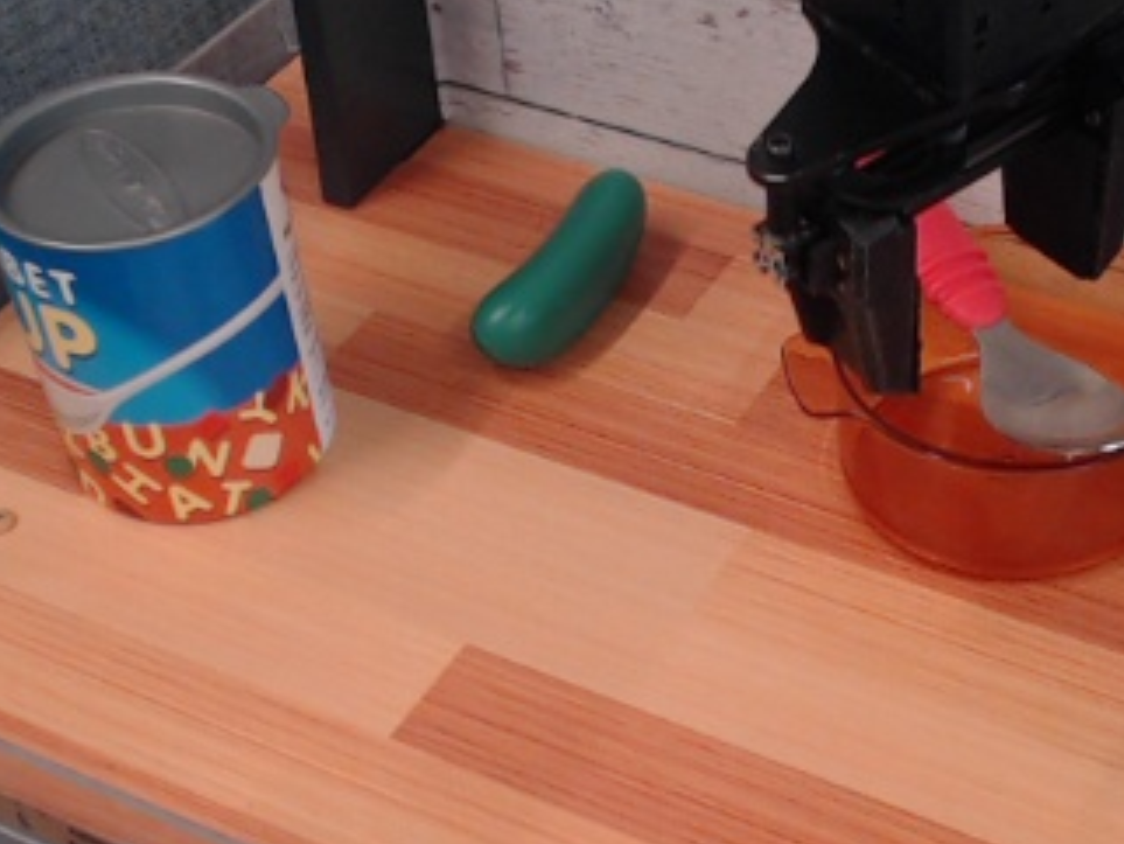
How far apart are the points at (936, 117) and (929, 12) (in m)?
0.019
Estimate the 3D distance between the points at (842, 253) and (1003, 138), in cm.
4.5
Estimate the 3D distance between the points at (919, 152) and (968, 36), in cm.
3.4
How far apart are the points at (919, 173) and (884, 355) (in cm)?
3.6
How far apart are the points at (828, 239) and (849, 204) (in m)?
0.008
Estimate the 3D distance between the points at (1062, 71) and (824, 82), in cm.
5.6
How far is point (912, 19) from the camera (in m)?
0.384
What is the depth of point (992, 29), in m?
0.381
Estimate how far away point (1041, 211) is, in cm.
45.4
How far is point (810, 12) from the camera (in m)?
0.408
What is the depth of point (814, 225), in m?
0.396
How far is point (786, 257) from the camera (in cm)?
39.3
